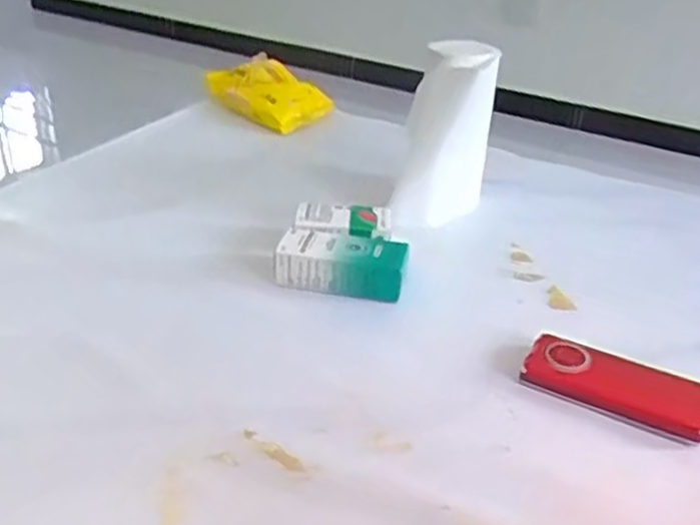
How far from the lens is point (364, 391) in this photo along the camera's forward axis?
48.7 cm

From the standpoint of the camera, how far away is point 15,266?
1.889 feet

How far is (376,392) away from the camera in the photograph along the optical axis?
487 mm

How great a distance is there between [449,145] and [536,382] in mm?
272

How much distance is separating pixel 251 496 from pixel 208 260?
232 millimetres

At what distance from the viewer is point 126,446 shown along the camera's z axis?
17.59 inches

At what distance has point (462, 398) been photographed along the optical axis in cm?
49.1

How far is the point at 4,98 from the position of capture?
2509 mm

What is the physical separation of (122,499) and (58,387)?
101mm

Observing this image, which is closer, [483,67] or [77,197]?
[483,67]

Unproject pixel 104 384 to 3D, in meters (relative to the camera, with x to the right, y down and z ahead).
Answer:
(-0.161, 0.080, 0.487)

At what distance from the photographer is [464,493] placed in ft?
1.410

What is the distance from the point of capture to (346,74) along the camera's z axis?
1.340 meters

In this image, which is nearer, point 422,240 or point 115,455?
point 115,455

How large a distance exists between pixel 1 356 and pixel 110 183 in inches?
9.19

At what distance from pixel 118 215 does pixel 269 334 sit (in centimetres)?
21.8

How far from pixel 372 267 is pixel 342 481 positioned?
0.185 metres

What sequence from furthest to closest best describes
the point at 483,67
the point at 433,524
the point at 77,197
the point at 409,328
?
the point at 77,197, the point at 483,67, the point at 409,328, the point at 433,524

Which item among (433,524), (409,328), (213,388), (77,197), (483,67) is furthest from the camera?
(77,197)

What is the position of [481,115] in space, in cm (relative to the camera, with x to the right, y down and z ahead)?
(11.3, -12.7, 64.1)

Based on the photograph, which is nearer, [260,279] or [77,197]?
[260,279]

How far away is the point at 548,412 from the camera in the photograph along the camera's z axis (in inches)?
19.19

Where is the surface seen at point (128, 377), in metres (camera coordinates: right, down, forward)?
(-0.147, 0.076, 0.494)
